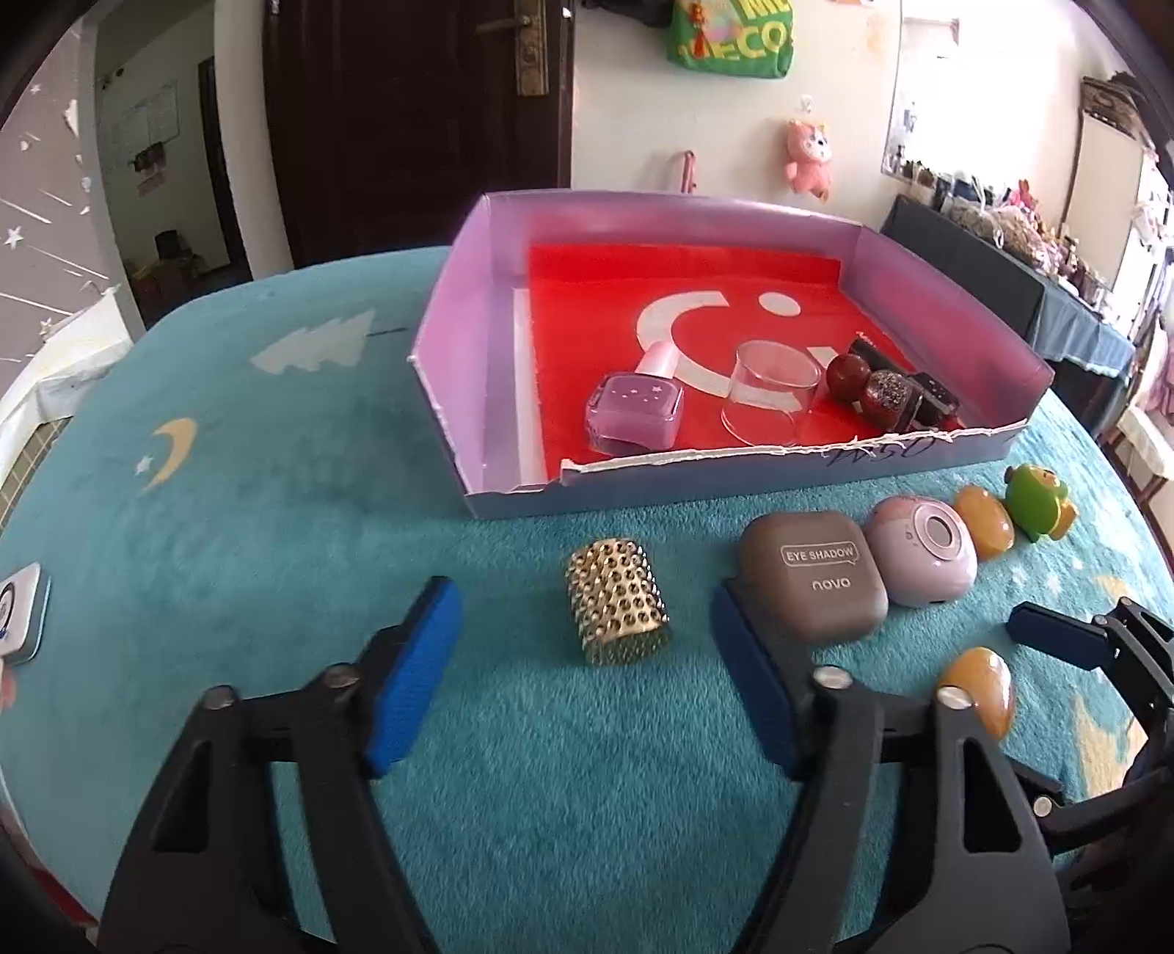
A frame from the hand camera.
| the gold studded cylinder camera depth | 11 cm. |
